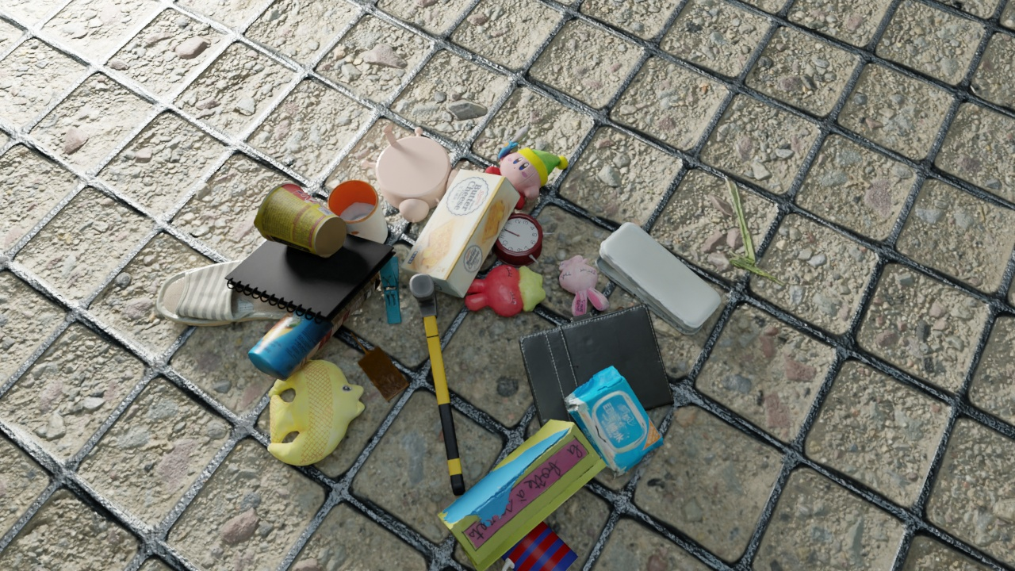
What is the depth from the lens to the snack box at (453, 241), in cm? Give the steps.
Edge pixels: (502, 176), (437, 289)
Physical span parallel to the image plane ~ 21.4 cm
Span in pixels = sqrt((502 - 437)**2 + (289 - 176)**2) = 130 px
Focal length ~ 730 px
Depth = focal length * physical span / span in pixels = 730 * 21.4 / 130 = 120.2 cm
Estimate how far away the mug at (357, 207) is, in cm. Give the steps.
Edge pixels: (339, 183), (385, 242)
Physical span parallel to the image plane ~ 12.3 cm
Span in pixels = sqrt((385 - 339)**2 + (242 - 183)**2) = 75 px
Depth = focal length * physical span / span in pixels = 730 * 12.3 / 75 = 119.7 cm
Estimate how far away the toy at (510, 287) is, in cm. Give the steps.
Edge pixels: (468, 289), (545, 297)
Physical span parallel to the image plane ~ 12.7 cm
Span in pixels = sqrt((545 - 468)**2 + (297 - 289)**2) = 77 px
Depth = focal length * physical span / span in pixels = 730 * 12.7 / 77 = 120.4 cm
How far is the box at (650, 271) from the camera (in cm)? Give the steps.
Edge pixels: (604, 239), (705, 321)
Physical span parallel to the image plane ~ 21.2 cm
Span in pixels = sqrt((705 - 604)**2 + (321 - 239)**2) = 130 px
Depth = focal length * physical span / span in pixels = 730 * 21.2 / 130 = 119.0 cm
